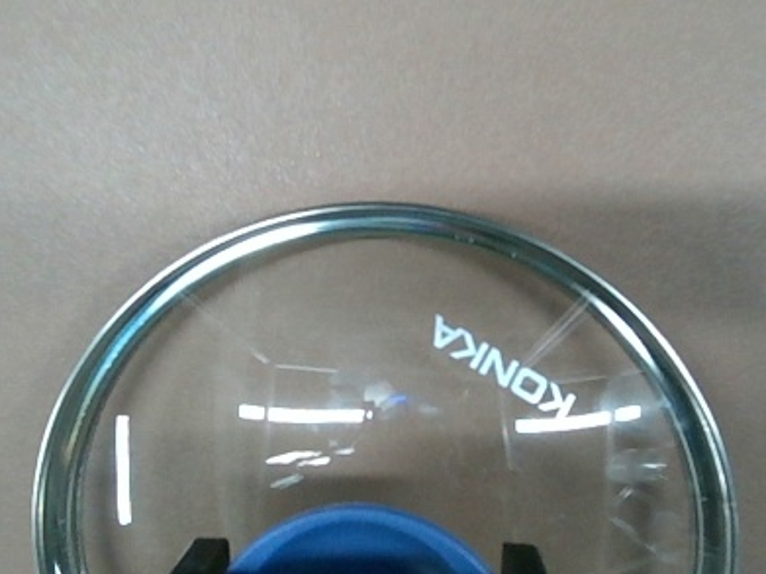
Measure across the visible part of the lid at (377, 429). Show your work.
Physical span ≈ 16.8 cm
Opposite edges: (55, 406), (723, 454)
Span in the image = √((723 − 55)² + (454 − 406)²) = 670 px
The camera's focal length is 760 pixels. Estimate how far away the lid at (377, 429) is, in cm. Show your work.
Distance = focal length × physical span / span in the image = 760 × 16.8 / 670 = 19.1 cm
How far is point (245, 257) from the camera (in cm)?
18.9
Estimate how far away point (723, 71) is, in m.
0.185
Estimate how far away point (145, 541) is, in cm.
20.0
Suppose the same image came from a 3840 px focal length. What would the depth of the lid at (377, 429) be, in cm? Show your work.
Distance = focal length × physical span / span in the image = 3840 × 16.8 / 670 = 96.3 cm
